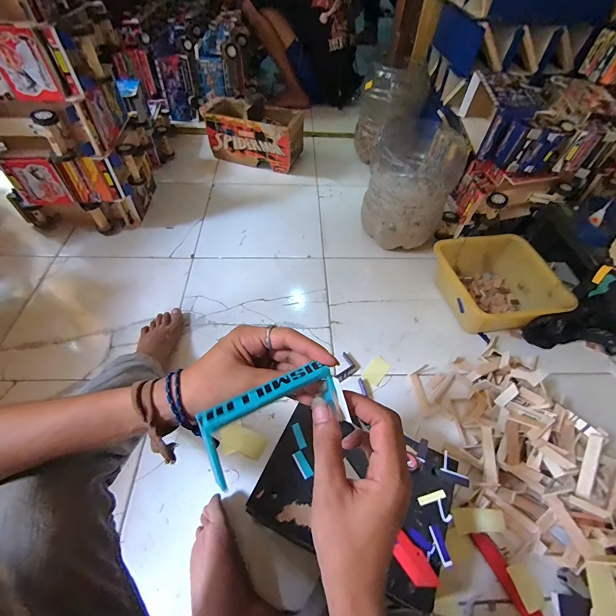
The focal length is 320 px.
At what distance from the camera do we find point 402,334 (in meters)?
0.829

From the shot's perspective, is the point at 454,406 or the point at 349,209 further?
the point at 349,209

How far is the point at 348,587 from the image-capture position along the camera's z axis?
213 millimetres

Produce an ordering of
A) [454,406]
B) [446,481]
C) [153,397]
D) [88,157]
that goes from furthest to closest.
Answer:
[88,157] → [454,406] → [446,481] → [153,397]

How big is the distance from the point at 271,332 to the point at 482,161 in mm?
892

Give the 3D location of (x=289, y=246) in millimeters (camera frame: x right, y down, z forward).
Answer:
(-57, -193, 1016)

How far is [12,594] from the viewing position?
0.239 meters

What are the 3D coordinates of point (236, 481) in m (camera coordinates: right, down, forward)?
(-0.134, 0.325, 0.606)

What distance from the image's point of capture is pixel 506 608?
1.684ft

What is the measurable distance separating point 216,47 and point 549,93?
112.2 centimetres

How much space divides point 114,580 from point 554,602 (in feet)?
2.134

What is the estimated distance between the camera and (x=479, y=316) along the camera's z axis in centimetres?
78.7

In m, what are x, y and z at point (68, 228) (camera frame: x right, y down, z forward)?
(-0.756, -0.250, 1.021)

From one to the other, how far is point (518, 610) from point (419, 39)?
63.59 inches

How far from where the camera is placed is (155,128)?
1218 millimetres

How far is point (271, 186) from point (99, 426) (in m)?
1.099

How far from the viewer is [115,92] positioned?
903mm

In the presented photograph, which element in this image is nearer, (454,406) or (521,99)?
(454,406)

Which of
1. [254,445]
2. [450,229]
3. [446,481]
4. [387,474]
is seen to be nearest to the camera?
[387,474]

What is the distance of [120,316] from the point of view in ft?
2.709

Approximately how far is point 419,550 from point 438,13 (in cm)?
153.1

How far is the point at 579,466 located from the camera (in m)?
0.545

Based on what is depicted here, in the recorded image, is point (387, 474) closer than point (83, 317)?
Yes
